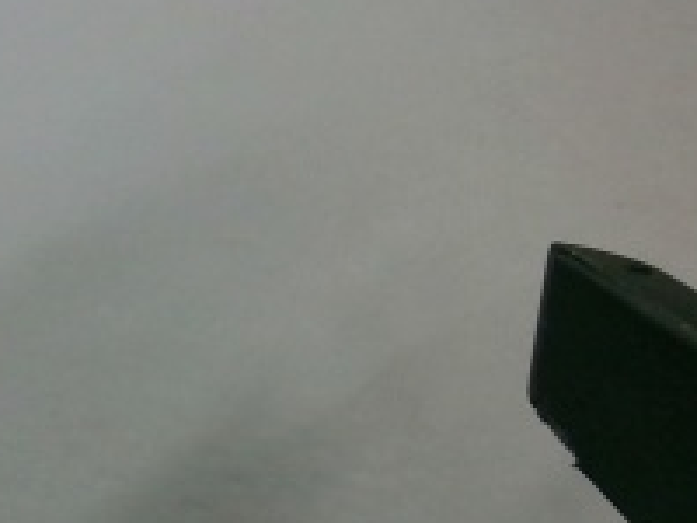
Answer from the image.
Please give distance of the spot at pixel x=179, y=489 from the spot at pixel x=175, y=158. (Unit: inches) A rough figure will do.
I'd say 3 inches.

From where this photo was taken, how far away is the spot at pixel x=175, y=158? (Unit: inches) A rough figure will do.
The depth is 7 inches.

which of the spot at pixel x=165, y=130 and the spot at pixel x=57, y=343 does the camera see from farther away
The more distant is the spot at pixel x=165, y=130.

